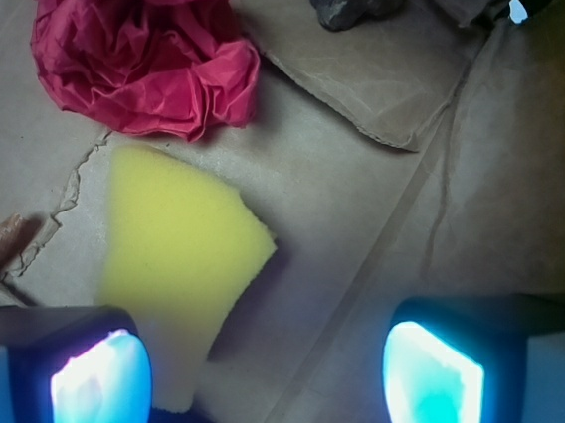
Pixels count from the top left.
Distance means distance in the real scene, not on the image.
* **range pixel column 520, row 238 to pixel column 410, row 37:** 7.3 cm
* **pixel column 189, row 94 z-depth:** 8.8 cm
* **far object pixel column 403, row 81 vs pixel column 520, row 238:** pixel column 403, row 81
* **measured depth of pixel column 410, row 37:** 11.1 cm
* **lens-to-pixel column 73, row 94 distance:** 7.3 cm
